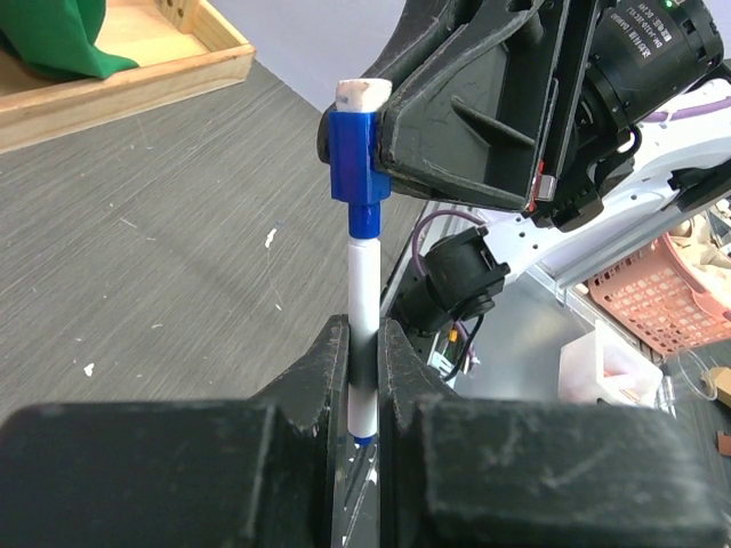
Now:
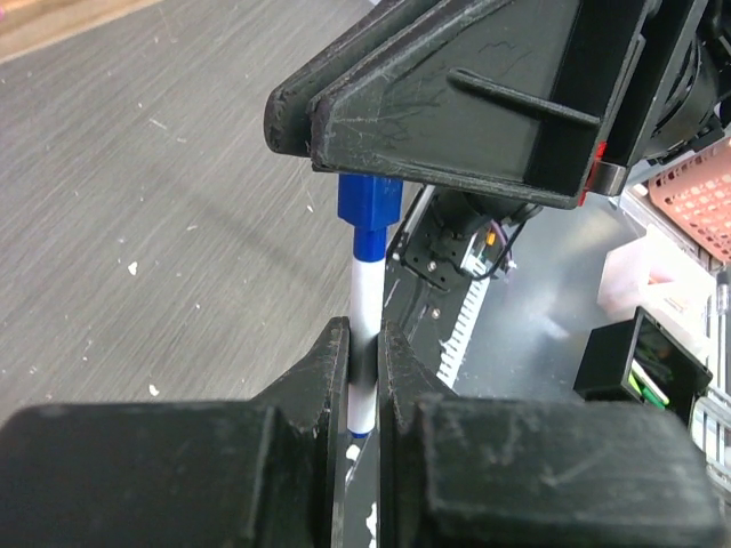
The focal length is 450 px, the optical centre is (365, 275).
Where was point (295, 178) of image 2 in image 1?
[263, 277]
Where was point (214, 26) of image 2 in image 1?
[188, 137]
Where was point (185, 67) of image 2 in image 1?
[159, 172]
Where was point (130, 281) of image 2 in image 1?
[85, 383]
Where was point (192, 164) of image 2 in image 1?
[160, 263]
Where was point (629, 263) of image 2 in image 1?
[584, 356]
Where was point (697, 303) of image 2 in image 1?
[648, 394]
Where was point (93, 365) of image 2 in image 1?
hidden
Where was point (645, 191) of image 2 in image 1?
[586, 290]
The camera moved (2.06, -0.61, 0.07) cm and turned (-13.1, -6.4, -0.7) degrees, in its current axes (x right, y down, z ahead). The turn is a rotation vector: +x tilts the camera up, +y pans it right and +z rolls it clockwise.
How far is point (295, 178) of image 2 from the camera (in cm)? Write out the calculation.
In image 1: (263, 277)
Lens distortion: small
Without the rotation = (263, 277) rotated by (13.1, 6.4, 0.7) degrees = (314, 172)
Disparity in x = 314 - 295 = 19 px
Pixels from centre = 314 - 365 = -51 px
Depth = (focal length × move right - pixels from centre × move ahead) / disparity = (450 × 2.06 - (-51) × 0.07) / 19 = (927 - (-3.57)) / 19 = 930.57 / 19 = 49.0 cm
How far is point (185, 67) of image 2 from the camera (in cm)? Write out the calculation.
In image 1: (159, 172)
Lens distortion: small
Without the rotation = (159, 172) rotated by (13.1, 6.4, 0.7) degrees = (205, 61)
Disparity in x = 205 - 185 = 20 px
Pixels from centre = 205 - 365 = -160 px
Depth = (focal length × move right - pixels from centre × move ahead) / disparity = (450 × 2.06 - (-160) × 0.07) / 20 = (927 - (-11.2)) / 20 = 938.2 / 20 = 46.9 cm
